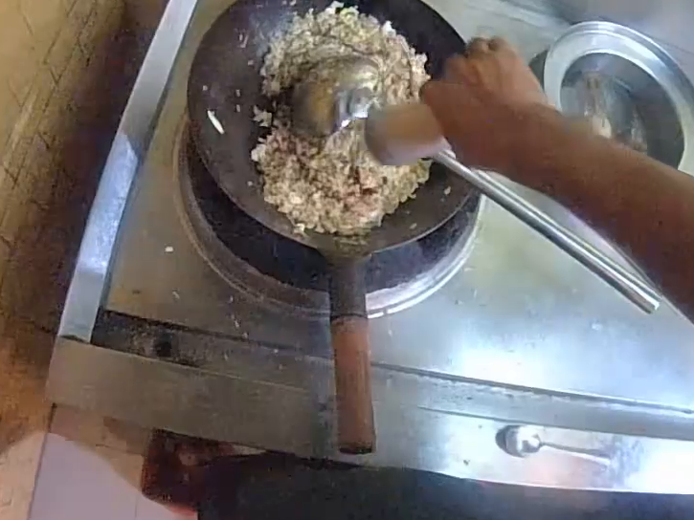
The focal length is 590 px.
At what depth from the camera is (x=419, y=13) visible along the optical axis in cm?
70.5

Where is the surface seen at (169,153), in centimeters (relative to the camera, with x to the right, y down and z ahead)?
(-22.6, -13.7, 72.1)

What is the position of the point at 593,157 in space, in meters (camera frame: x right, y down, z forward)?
(0.155, -0.065, 0.346)

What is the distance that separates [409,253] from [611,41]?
0.458m

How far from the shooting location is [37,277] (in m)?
0.998

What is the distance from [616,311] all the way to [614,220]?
1.544 ft

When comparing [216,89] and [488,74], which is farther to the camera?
[216,89]

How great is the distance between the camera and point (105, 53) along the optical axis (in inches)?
42.65

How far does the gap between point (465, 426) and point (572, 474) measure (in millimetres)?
151

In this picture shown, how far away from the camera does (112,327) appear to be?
66.6cm

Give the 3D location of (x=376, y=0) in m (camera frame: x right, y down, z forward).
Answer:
(0.039, -0.331, 0.702)

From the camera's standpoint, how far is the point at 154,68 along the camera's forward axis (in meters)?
0.727

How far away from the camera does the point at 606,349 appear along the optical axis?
74.1 cm

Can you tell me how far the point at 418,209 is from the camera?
693 mm

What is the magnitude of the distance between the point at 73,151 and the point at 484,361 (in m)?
0.874

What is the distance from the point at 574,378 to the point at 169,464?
682 millimetres

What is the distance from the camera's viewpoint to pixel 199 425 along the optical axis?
64.1 centimetres

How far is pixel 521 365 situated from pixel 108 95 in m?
0.963

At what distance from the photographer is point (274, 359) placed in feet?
2.191
